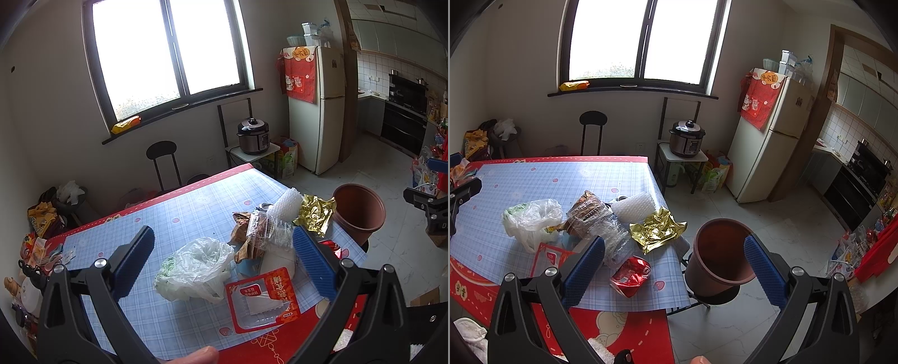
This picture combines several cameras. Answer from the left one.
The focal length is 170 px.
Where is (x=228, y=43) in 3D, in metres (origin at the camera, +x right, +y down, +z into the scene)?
(0.036, -1.389, 1.361)

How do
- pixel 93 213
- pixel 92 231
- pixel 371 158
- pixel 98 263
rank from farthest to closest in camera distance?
pixel 371 158 > pixel 93 213 > pixel 92 231 > pixel 98 263

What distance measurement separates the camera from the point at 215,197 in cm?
67.9

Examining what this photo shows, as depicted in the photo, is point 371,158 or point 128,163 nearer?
point 128,163

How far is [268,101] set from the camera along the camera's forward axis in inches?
67.52

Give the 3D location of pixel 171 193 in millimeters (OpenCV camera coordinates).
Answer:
(-235, 60, 753)

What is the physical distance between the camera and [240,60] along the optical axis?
1495 millimetres

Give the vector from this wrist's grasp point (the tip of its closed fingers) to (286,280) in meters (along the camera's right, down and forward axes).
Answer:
(0.131, 0.176, 0.169)

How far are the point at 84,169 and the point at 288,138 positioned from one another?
2.22 m

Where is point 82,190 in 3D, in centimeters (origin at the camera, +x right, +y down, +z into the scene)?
(-111.0, 8.4, 102.1)

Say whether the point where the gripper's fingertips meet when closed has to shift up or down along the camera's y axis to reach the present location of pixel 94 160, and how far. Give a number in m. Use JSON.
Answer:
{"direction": "up", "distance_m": 0.188}

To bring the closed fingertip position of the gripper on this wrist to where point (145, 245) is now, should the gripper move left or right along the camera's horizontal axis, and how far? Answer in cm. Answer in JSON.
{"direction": "left", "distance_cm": 5.0}

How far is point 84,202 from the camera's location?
110.5cm

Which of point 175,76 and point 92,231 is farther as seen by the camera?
point 175,76

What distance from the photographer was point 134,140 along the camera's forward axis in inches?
49.13

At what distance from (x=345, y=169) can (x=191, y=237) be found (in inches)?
80.09

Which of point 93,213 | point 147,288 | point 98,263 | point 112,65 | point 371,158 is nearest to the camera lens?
point 98,263

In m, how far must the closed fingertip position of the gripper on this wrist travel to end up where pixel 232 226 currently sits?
0.43

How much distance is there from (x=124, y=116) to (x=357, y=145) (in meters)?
3.13

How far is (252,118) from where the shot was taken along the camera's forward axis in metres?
1.43

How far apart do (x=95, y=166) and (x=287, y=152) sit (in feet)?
6.09

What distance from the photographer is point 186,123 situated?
142.2cm

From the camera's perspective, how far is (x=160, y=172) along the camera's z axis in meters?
1.50

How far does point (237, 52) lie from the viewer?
4.722ft

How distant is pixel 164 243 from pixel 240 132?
1123mm

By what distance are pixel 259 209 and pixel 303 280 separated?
0.28m

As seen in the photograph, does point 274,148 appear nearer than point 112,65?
No
